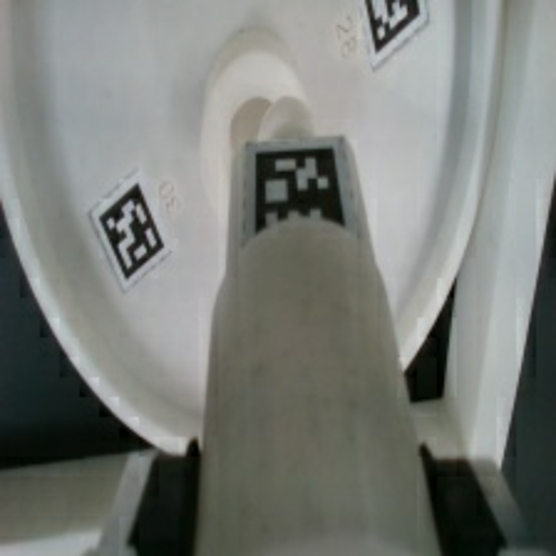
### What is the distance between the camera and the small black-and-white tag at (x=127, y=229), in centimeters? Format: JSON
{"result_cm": 17.4}

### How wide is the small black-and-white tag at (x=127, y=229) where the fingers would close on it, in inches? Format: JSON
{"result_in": 0.9}

